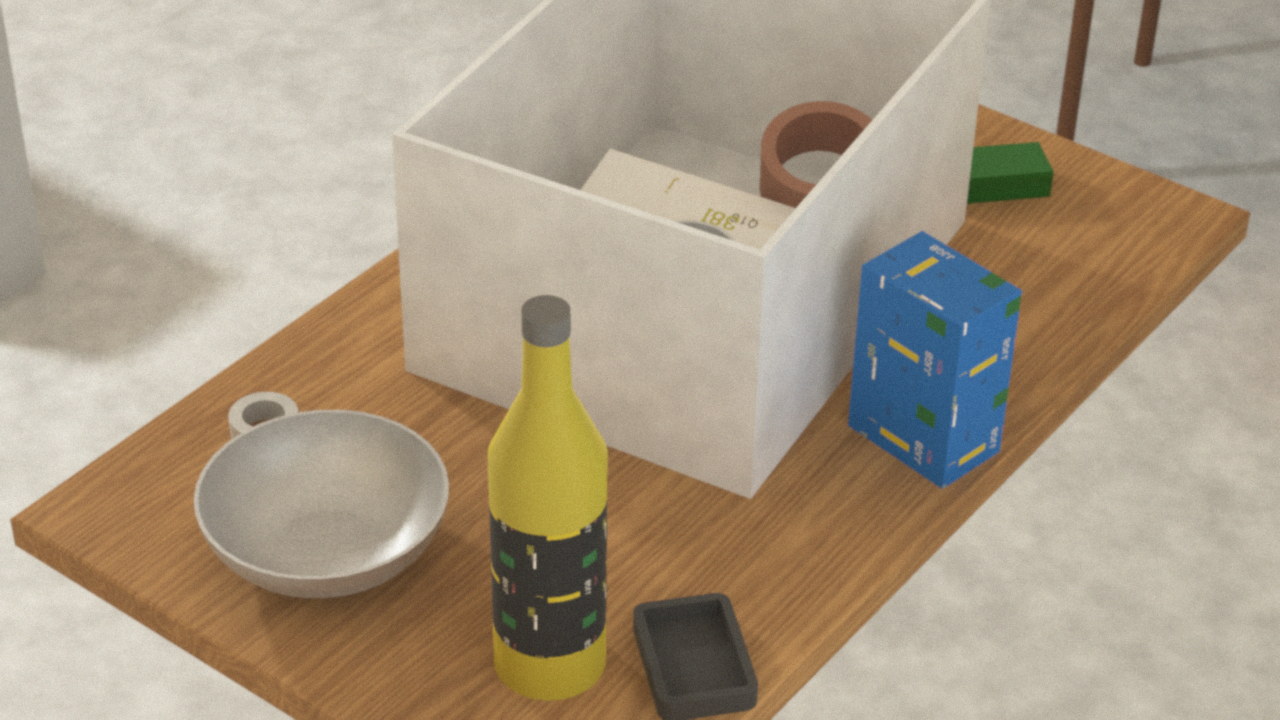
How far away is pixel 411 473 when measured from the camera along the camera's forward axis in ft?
5.957

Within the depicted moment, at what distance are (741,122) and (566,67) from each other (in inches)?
8.22

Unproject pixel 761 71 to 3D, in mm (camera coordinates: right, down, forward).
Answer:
(103, -244, 2126)

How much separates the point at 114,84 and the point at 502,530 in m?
2.527

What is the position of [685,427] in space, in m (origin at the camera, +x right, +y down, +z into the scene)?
(0.033, 0.049, 1.834)

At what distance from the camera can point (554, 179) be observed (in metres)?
2.069

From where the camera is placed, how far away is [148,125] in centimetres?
386.9

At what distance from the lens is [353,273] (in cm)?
358.3

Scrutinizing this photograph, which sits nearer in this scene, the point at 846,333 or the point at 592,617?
the point at 592,617

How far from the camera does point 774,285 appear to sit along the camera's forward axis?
5.712 ft

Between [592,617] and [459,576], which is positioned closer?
[592,617]

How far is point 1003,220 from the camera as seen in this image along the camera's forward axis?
2120 mm

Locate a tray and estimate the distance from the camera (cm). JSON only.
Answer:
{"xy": [694, 657], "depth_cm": 171.2}

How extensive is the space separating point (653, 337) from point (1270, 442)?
173.7 centimetres

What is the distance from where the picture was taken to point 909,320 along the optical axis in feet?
5.899

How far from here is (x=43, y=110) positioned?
389.8 centimetres

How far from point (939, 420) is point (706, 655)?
0.256 metres

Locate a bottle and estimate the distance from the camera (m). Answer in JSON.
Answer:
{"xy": [548, 522], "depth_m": 1.582}

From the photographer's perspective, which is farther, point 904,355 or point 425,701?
point 904,355
